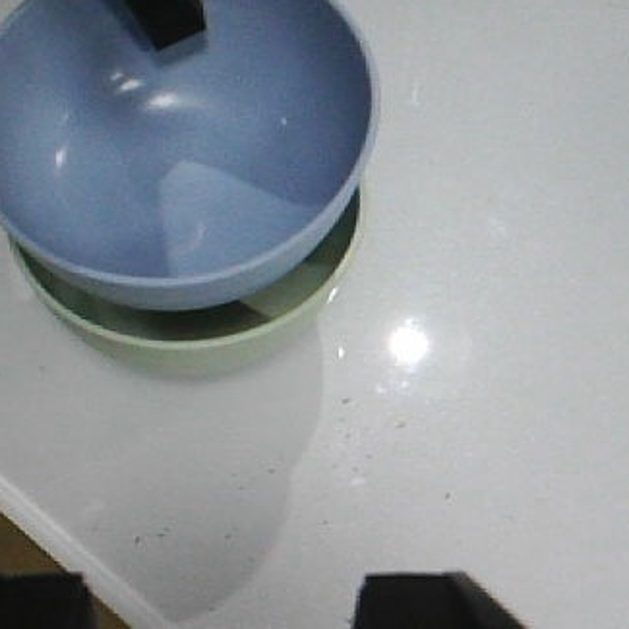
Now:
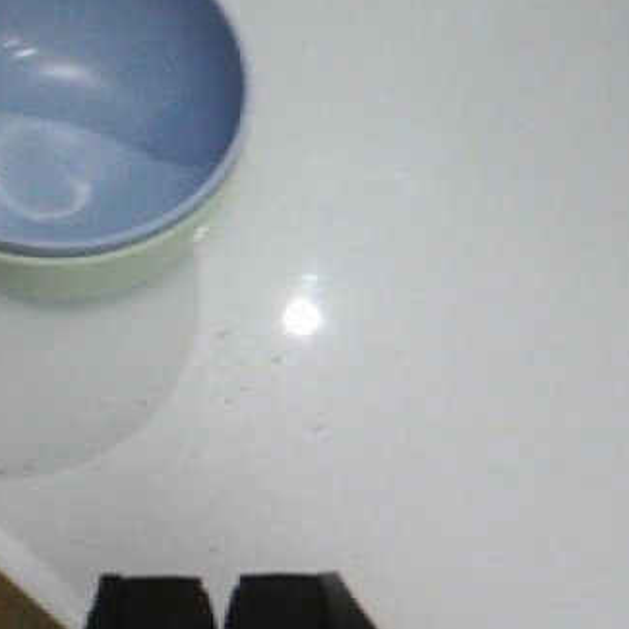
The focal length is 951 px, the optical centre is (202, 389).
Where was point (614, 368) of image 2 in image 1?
out of view
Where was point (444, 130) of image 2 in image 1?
[567, 185]
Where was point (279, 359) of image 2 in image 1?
[405, 424]
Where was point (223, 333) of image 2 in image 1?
[348, 400]
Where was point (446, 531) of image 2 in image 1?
[583, 601]
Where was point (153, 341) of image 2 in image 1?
[280, 409]
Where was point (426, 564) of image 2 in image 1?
out of view
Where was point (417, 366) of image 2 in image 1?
[547, 430]
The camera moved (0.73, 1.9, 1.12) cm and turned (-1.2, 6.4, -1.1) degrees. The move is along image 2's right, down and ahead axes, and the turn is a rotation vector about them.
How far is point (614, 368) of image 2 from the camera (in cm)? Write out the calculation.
Match in image 1: out of view, so can't triangulate
Depth by eye ≈ 37.7 cm
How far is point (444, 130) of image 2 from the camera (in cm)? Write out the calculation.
Match in image 1: (567, 185)
Lens distortion: small
With the camera's turn undone = (567, 185) rotated by (1.2, -6.4, 1.1) degrees = (455, 178)
Shift in y = 178 - 130 = 48 px
Pixels from centre = 178 - 389 = -211 px
Depth = (focal length * move down - pixels from centre * move ahead) / shift = (951 * 1.9 - (-211) * 1.12) / 48 = (1806.9 - (-236.32)) / 48 = 2043.22 / 48 = 42.6 cm
